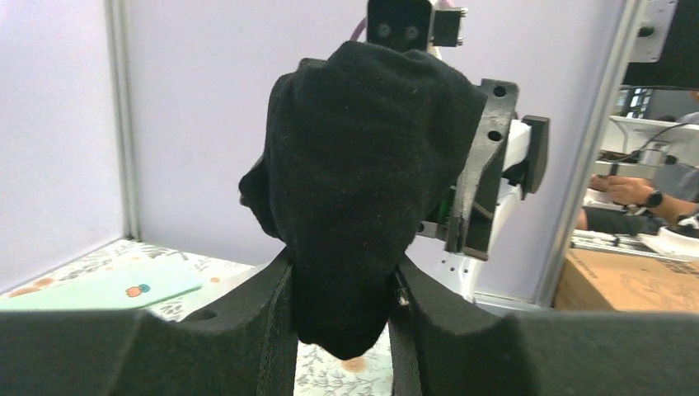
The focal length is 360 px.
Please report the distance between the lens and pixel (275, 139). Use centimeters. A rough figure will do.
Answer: 12 centimeters.
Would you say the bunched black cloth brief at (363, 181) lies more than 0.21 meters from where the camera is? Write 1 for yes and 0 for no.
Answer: 0
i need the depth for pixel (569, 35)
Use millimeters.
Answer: 654 millimeters.
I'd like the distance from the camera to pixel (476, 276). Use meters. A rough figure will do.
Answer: 0.50 meters.
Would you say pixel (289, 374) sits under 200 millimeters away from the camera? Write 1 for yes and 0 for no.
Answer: 1
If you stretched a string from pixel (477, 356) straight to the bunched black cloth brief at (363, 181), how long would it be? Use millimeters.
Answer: 63 millimeters.
